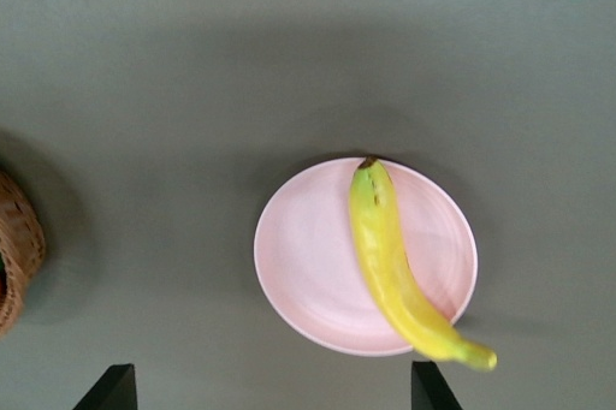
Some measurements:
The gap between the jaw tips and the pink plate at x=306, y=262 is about 0.277 metres.
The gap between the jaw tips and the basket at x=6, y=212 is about 0.404 metres.
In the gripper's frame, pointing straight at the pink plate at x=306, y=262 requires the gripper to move down.
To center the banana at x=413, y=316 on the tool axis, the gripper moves 0.104 metres right and 0.064 metres down.
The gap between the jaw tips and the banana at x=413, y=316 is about 0.254 metres.
